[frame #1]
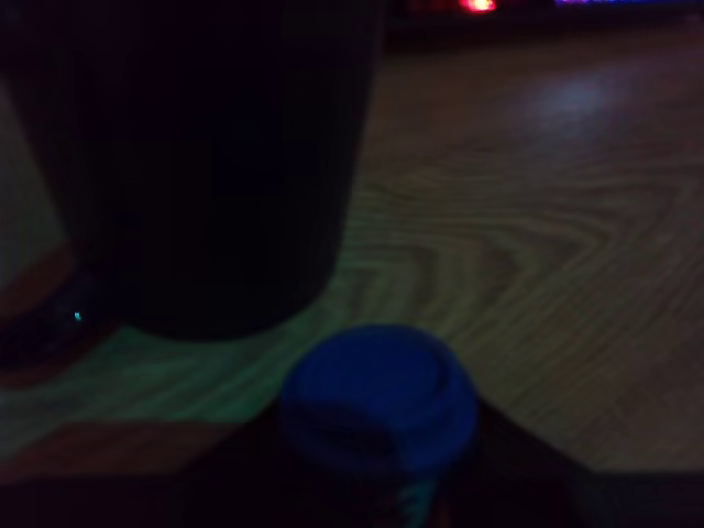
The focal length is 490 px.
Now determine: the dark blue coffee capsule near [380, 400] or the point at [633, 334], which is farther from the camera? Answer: the point at [633, 334]
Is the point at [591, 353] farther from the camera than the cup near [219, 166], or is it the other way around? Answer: the point at [591, 353]
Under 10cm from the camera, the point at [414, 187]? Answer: no
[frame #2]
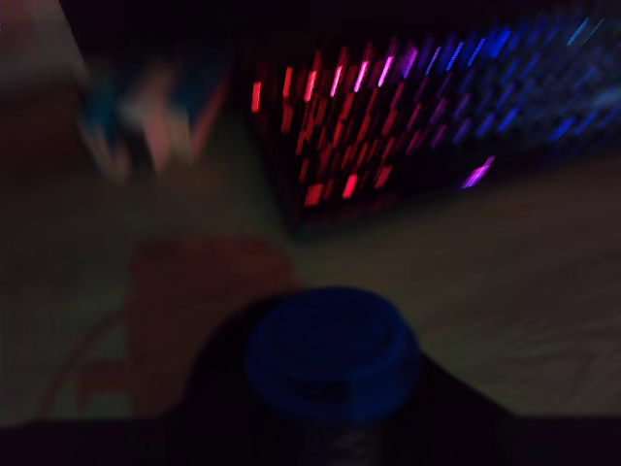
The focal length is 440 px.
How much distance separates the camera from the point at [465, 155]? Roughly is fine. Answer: 29cm
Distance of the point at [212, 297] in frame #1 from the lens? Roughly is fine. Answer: 12cm
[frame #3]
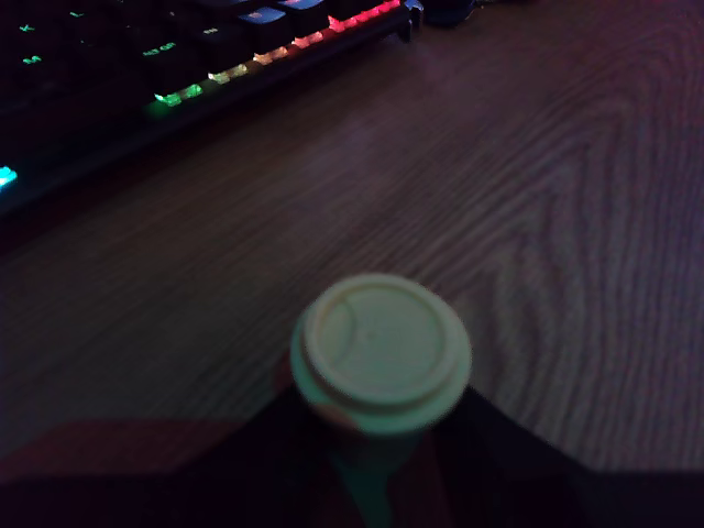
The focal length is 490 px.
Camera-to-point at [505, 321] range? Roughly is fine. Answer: 15cm
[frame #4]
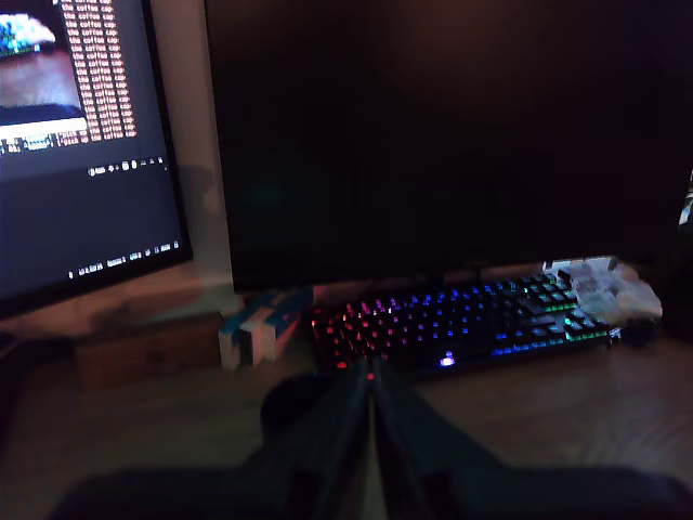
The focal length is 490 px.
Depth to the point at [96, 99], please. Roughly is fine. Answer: 42cm
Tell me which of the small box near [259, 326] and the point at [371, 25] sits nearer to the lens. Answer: the point at [371, 25]
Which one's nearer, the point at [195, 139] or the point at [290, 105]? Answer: the point at [290, 105]
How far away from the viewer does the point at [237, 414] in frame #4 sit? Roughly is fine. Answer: 49cm
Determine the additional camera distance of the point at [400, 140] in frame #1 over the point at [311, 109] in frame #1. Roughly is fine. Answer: 11cm
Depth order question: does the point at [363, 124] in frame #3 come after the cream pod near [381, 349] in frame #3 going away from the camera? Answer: yes
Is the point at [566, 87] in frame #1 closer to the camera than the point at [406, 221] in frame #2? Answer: yes
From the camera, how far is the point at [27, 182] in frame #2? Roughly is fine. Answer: 28cm
